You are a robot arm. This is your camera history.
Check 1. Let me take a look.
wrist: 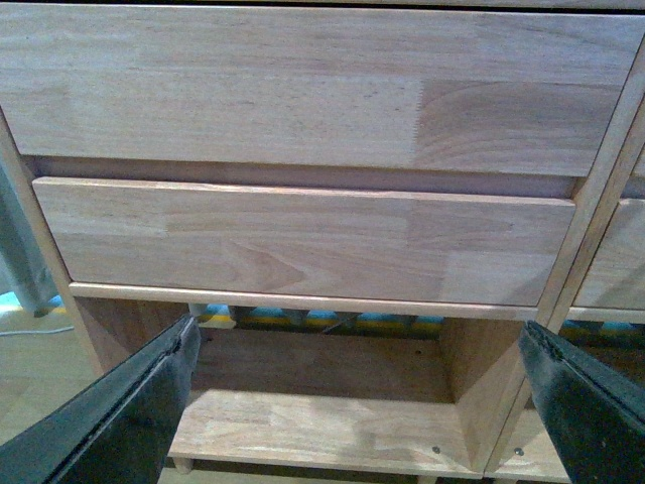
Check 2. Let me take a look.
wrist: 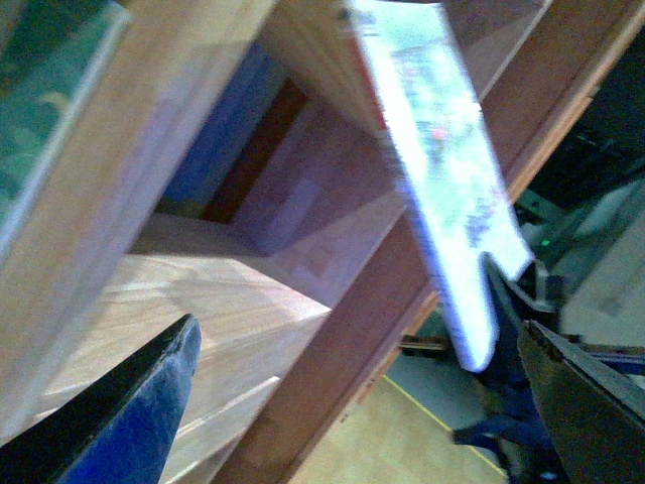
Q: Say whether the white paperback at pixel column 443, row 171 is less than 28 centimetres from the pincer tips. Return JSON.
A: {"answer": true}
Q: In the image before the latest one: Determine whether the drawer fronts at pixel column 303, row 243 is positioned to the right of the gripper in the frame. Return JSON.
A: {"answer": false}
